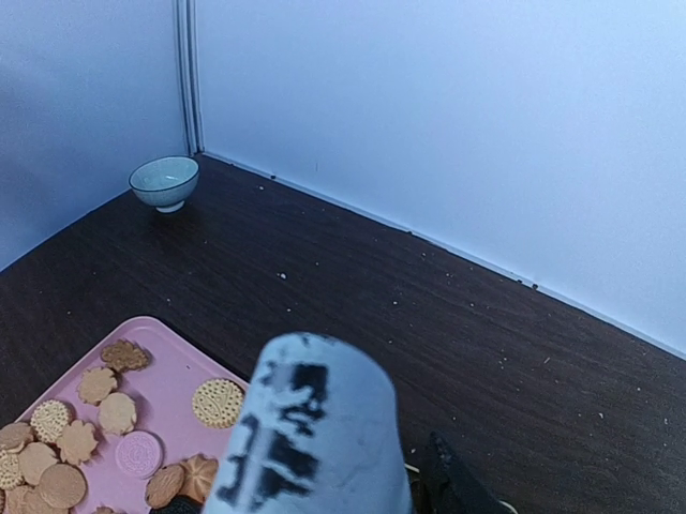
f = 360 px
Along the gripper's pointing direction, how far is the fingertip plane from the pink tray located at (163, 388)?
Approximately 0.160 metres.
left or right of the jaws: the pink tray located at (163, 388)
The answer is left.
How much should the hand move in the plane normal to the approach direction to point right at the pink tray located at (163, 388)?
Move the gripper 0.178 metres left and 0.149 metres down.
